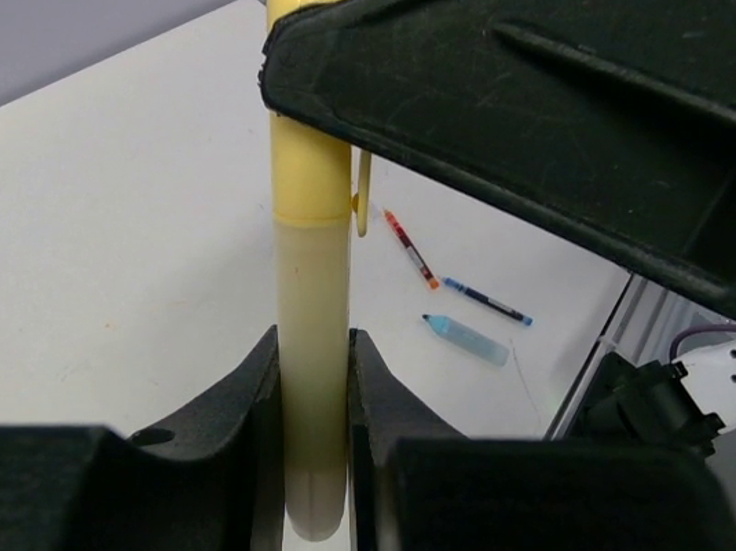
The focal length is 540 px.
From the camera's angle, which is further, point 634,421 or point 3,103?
point 3,103

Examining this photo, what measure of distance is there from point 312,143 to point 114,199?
1.817ft

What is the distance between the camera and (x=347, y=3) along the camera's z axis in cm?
7.7

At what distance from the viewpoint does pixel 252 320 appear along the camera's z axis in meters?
0.55

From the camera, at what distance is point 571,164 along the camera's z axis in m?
0.08

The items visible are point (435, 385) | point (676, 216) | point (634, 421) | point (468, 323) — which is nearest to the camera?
point (676, 216)

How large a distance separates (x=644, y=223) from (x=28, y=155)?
25.70 inches

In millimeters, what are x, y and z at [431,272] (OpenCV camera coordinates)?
(74, -3, 638)

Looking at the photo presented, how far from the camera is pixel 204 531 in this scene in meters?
0.04

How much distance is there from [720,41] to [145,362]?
0.51 m

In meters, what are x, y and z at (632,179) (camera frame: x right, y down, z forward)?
(0.038, -0.014, 0.078)

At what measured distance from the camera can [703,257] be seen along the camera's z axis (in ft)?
0.26

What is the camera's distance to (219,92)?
696 millimetres

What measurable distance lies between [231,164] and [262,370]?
57.5 cm

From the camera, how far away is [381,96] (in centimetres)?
7.9

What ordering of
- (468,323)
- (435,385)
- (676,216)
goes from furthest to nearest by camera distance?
1. (468,323)
2. (435,385)
3. (676,216)

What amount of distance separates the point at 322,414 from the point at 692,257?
2.36 inches

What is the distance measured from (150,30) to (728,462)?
88.9cm

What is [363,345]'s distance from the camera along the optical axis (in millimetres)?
124

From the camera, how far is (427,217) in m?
0.68

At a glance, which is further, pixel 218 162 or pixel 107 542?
pixel 218 162

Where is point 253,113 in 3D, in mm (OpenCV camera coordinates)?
(-149, -212, 694)

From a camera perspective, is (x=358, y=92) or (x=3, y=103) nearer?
(x=358, y=92)
